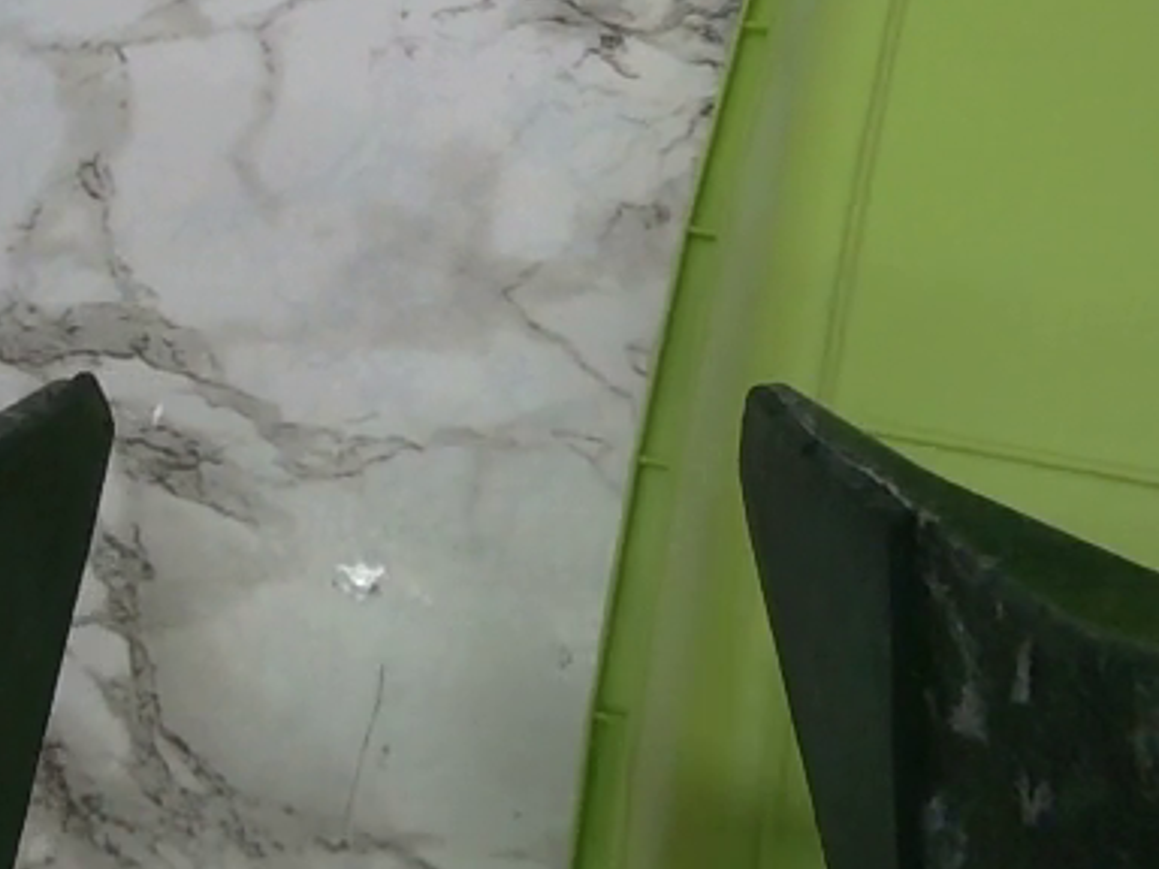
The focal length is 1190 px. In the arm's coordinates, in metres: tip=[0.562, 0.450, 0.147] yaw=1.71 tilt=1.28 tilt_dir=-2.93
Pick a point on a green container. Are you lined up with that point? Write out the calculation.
Green container: at (1060, 194)
Where the gripper would land, going straight down: (567, 557)
Offset right in the picture ≈ 0.089 m
Offset up in the picture ≈ 0.035 m
Picture right, in the arm's axes = (cos(yaw), sin(yaw)) = (cos(1.71), sin(1.71)) = (-0.139, 0.990)
Picture up, in the arm's axes = (-sin(yaw), cos(yaw)) = (-0.990, -0.139)
Move = offset right · picture right + offset up · picture up = 0.089 · (-0.139, 0.990) + 0.035 · (-0.990, -0.139) = (-0.047, 0.083) m
Goal = tip + move = (0.562, 0.450) + (-0.047, 0.083) = (0.515, 0.533) m
Length of the move = √((-0.047)² + 0.083²) = 0.095 m
Lined up (within 0.02 m)? 0.095 ≥ 0.02, so no
